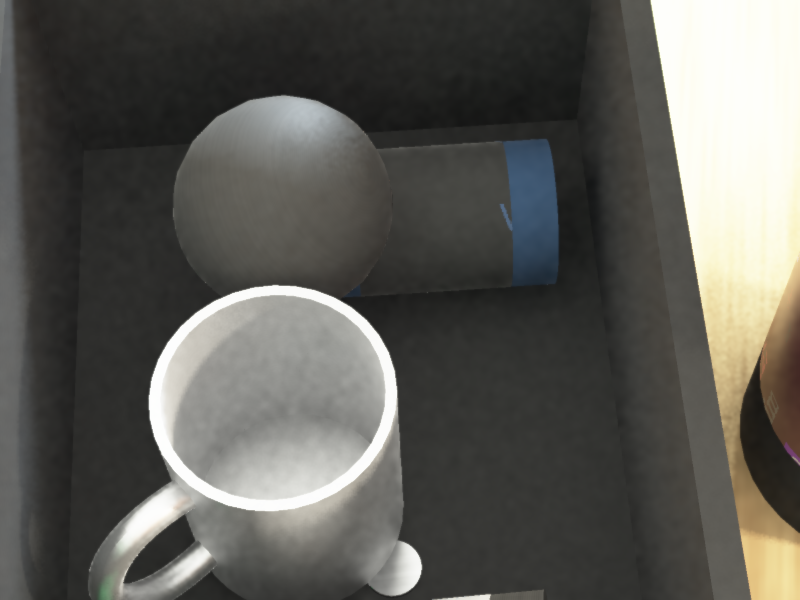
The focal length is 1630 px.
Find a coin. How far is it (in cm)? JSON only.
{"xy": [398, 572], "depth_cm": 51.8}
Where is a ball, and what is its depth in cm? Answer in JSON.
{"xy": [282, 199], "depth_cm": 46.3}
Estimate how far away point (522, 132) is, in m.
0.598
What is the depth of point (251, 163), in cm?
46.6
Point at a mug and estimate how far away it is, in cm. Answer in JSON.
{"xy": [269, 434], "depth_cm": 53.7}
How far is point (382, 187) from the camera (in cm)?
48.3
